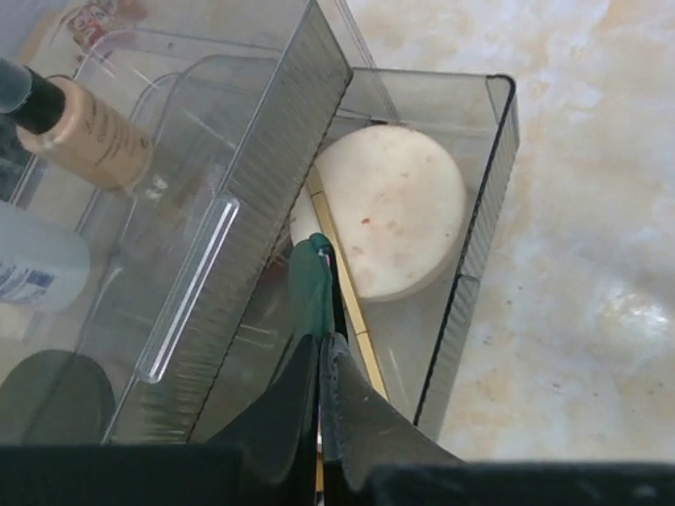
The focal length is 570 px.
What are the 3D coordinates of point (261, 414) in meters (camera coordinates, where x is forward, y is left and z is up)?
(0.091, 0.012, -0.026)

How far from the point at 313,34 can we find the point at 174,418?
15.9 centimetres

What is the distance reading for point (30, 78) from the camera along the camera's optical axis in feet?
0.744

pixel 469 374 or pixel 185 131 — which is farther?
pixel 469 374

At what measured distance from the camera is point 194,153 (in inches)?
11.67

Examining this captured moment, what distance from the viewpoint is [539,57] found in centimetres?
34.9

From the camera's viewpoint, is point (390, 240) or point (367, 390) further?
point (390, 240)

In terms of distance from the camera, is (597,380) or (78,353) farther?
(597,380)

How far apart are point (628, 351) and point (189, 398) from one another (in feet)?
0.707

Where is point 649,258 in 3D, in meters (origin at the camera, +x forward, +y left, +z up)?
(0.297, -0.161, -0.003)

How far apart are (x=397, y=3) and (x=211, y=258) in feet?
0.907

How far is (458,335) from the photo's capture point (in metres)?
0.236

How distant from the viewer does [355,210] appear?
282mm

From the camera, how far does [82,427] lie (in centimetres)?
22.1

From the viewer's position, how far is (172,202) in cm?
29.7

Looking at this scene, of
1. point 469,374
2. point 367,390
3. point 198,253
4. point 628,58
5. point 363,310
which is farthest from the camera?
point 628,58

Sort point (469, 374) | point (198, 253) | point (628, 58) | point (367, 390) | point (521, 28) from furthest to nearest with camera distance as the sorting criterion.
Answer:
point (521, 28) > point (628, 58) > point (469, 374) > point (198, 253) > point (367, 390)

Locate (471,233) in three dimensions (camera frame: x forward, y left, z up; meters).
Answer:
(0.225, -0.052, 0.007)

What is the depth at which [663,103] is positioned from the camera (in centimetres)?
31.6

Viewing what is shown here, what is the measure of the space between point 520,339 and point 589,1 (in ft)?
0.682

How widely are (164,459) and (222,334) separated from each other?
0.202m

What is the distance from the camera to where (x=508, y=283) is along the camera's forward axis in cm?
31.8

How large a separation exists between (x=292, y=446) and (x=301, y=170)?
7.13 inches
